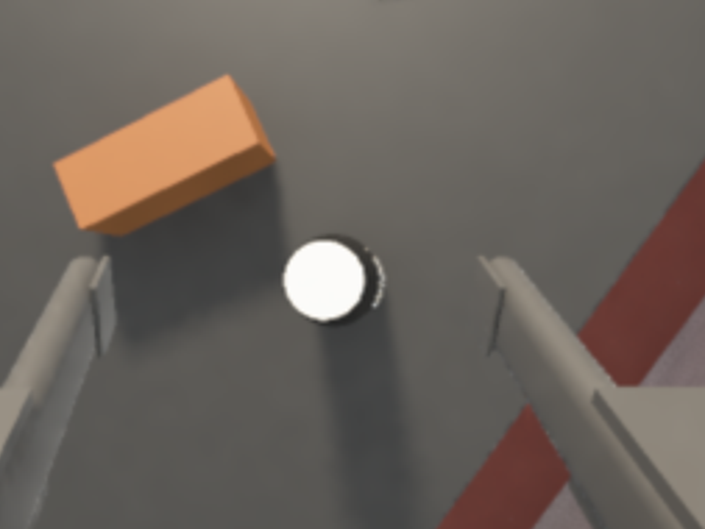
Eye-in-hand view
**Question:** Hey, which is nearer the camera, the surface at column 489, row 510 or the bottle at column 332, row 279?
**Answer:** bottle at column 332, row 279

**Question:** Q: distance between the surface at column 37, row 82 and the bottle at column 332, row 279, in inches? Just the number.
**Answer:** 10.9

**Question:** quick q: the block at column 165, row 160 under 7.3 in from the cam? (Y/N)
**Answer:** N

**Question:** What's the camera depth reading for the surface at column 132, row 279, in inches? Just the number.
**Answer:** 15.8

